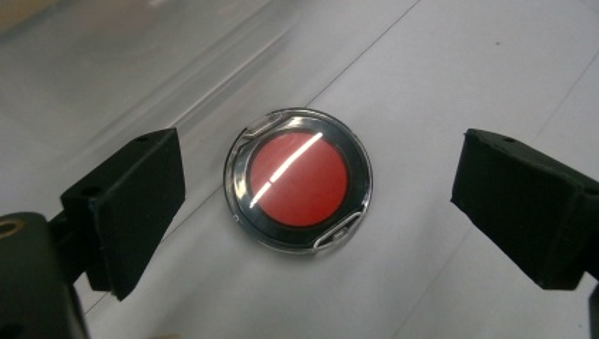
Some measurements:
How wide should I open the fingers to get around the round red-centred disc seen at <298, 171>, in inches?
1.6 in
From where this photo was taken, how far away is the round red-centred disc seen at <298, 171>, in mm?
129 mm
